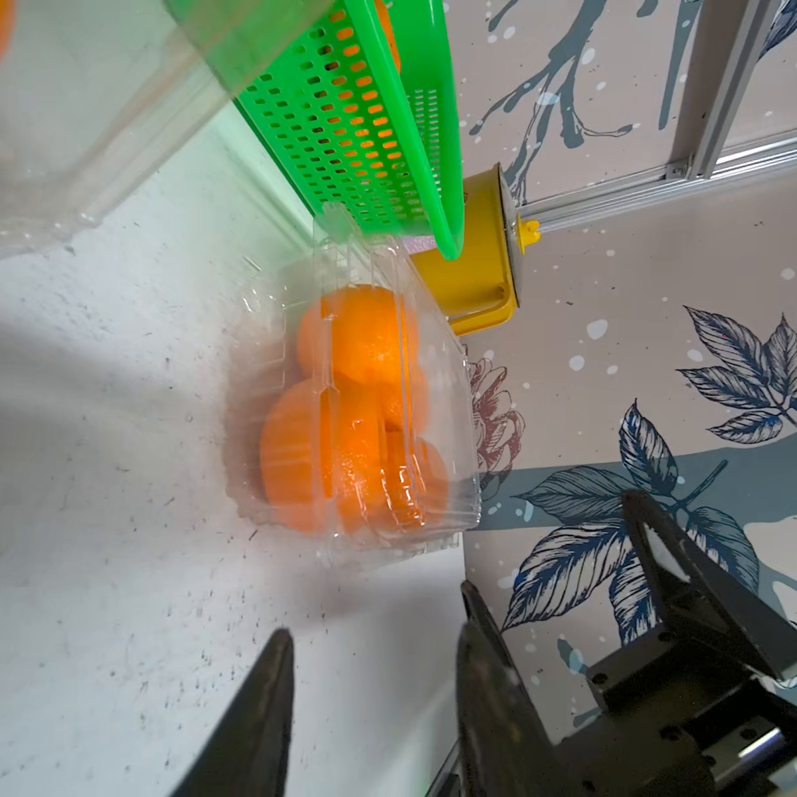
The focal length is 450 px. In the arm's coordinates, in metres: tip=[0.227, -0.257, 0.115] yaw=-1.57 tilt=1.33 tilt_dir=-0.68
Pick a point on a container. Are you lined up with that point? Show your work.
Container: pixel (351, 457)
Going straight down, the gripper lands at: (37, 628)
Offset right in the picture ≈ 0.086 m
Offset up in the picture ≈ 0.062 m
Picture right, in the arm's axes = (cos(yaw), sin(yaw)) = (cos(-1.57), sin(-1.57)) = (0.001, -1.000)
Picture up, in the arm's axes = (-sin(yaw), cos(yaw)) = (1.000, 0.001)
Move = offset right × picture right + offset up × picture up = 0.086 × (0.001, -1.000) + 0.062 × (1.000, 0.001) = (0.062, -0.086) m
Goal = tip + move = (0.227, -0.257) + (0.062, -0.086) = (0.289, -0.343) m
Distance to move = √(0.062² + (-0.086)²) = 0.106 m
Lined up (within 0.02 m)? 0.106 ≥ 0.02, so no
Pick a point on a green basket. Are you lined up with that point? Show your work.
Green basket: pixel (355, 125)
Going straight down, the gripper lands at: (37, 628)
Offset right in the picture ≈ 0.054 m
Offset up in the picture ≈ 0.221 m
Picture right, in the arm's axes = (cos(yaw), sin(yaw)) = (cos(-1.57), sin(-1.57)) = (0.001, -1.000)
Picture up, in the arm's axes = (-sin(yaw), cos(yaw)) = (1.000, 0.001)
Move = offset right × picture right + offset up × picture up = 0.054 × (0.001, -1.000) + 0.221 × (1.000, 0.001) = (0.221, -0.054) m
Goal = tip + move = (0.227, -0.257) + (0.221, -0.054) = (0.448, -0.311) m
Distance to move = √(0.221² + (-0.054)²) = 0.228 m
Lined up (within 0.02 m)? 0.228 ≥ 0.02, so no
